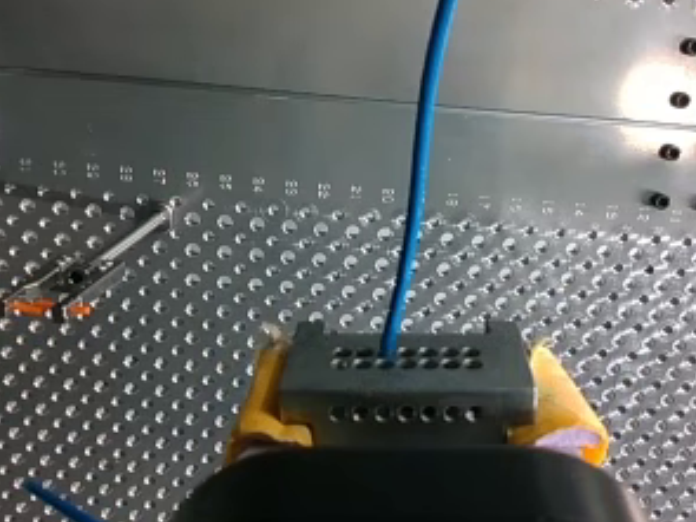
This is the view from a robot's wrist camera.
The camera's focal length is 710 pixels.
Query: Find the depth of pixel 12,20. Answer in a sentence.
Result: From where the picture was taken, pixel 12,20 is about 42.2 centimeters away.
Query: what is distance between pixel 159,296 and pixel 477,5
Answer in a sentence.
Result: The real-world distance between pixel 159,296 and pixel 477,5 is approximately 26.5 centimeters.
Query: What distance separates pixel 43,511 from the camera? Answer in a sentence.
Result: The picture puts pixel 43,511 at a depth of 52.1 centimeters.
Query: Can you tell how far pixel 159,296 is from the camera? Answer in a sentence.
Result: Pixel 159,296 is at a depth of 46.6 centimeters.
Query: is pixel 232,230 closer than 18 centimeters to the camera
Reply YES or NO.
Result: NO
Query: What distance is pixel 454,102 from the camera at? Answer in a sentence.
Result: From where the picture was taken, pixel 454,102 is about 42.0 centimeters away.
